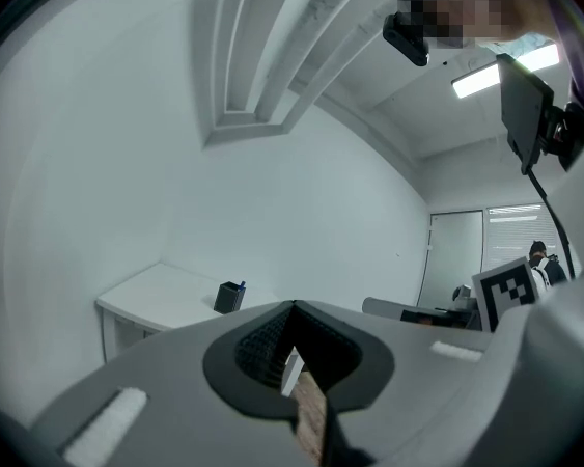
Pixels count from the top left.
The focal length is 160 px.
### what is distance of the pen holder located at [229, 297] to the camera
59.1 cm

### how far away is point [365, 92] from the camera in this shot
159.1 cm

